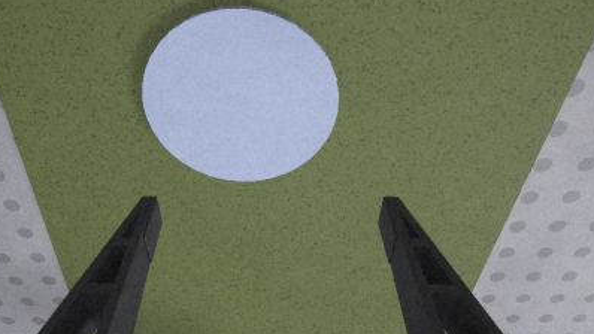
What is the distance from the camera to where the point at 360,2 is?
0.193m

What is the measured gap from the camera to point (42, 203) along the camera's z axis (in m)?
0.258

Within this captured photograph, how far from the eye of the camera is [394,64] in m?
0.212

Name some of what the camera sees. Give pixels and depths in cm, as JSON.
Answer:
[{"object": "coaster", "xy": [241, 93], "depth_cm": 21.3}]

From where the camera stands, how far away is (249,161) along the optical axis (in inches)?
9.44

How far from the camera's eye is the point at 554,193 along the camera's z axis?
0.882 ft
